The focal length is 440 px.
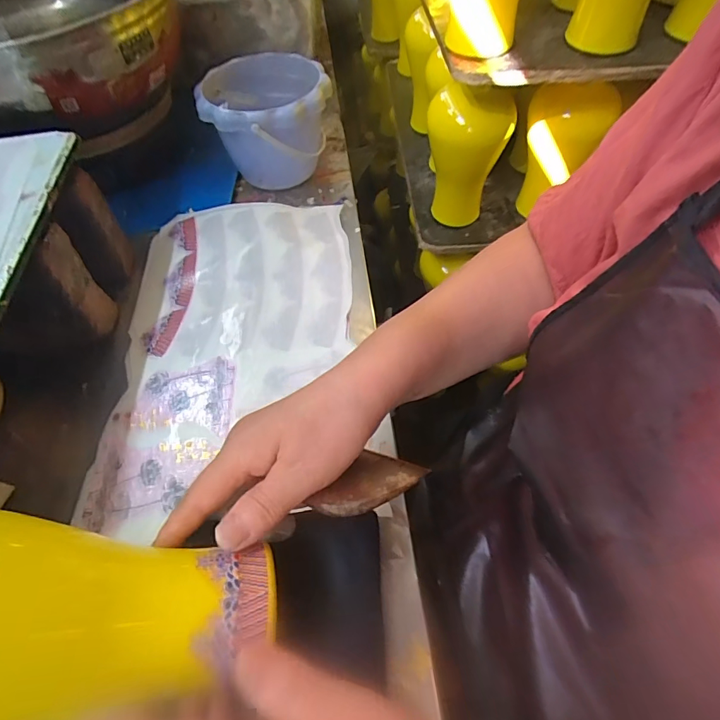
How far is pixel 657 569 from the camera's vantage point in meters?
0.18

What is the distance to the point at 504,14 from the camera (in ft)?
1.43

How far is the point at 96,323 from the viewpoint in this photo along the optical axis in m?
0.43

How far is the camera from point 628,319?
0.20 metres

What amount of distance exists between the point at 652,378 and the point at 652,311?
2.8 centimetres

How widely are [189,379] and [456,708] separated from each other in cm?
34.7

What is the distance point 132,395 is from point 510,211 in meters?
0.57

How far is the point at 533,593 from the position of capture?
280 mm

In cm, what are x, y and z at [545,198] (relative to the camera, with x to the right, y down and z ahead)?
(14.2, -12.4, 34.1)

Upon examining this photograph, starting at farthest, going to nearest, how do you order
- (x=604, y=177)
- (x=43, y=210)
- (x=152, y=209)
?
(x=152, y=209)
(x=43, y=210)
(x=604, y=177)

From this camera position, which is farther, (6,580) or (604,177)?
(604,177)

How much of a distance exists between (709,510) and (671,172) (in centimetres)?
14.6

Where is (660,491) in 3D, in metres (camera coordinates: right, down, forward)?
(0.124, 0.054, 0.183)

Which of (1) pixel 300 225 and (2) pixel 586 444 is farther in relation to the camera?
(1) pixel 300 225

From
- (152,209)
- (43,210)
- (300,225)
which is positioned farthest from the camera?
(152,209)

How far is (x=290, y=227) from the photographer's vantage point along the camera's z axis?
53.5 centimetres

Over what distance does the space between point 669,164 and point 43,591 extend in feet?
1.12

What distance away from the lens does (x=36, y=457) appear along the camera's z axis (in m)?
0.39

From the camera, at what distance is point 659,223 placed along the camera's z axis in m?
0.21

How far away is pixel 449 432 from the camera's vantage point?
1.658ft

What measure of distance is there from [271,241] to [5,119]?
0.28m

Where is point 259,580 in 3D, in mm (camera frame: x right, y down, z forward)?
(-51, 111, 223)
